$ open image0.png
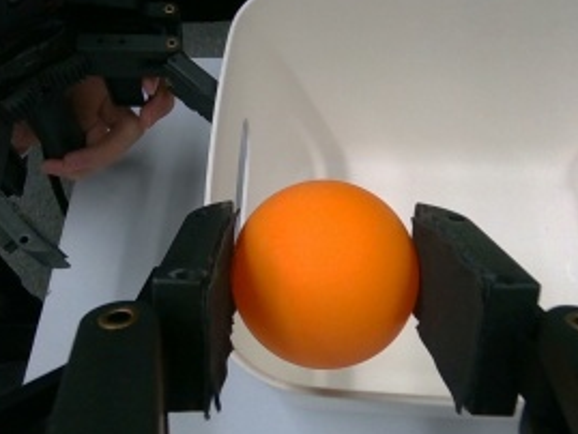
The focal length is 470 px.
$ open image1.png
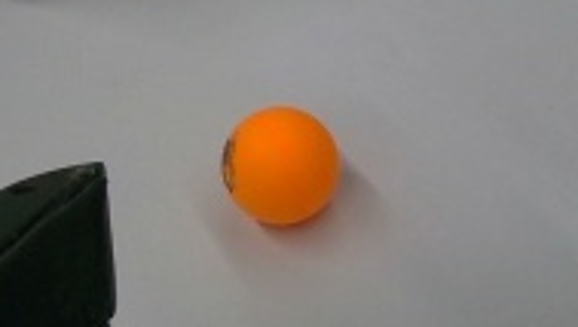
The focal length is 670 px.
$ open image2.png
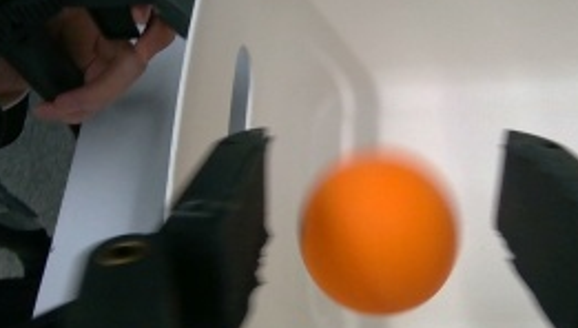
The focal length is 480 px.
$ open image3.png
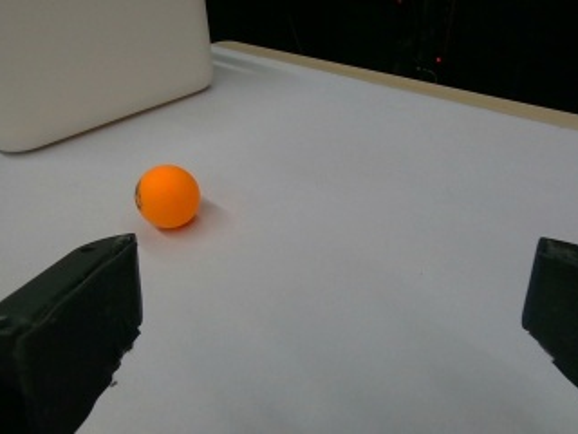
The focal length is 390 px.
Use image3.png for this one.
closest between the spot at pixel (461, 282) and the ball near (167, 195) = spot at pixel (461, 282)
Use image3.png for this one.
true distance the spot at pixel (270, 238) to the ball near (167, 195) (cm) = 6.7
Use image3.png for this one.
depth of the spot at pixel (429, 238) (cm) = 23.3
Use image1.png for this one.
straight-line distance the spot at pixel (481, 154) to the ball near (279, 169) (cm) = 8.5
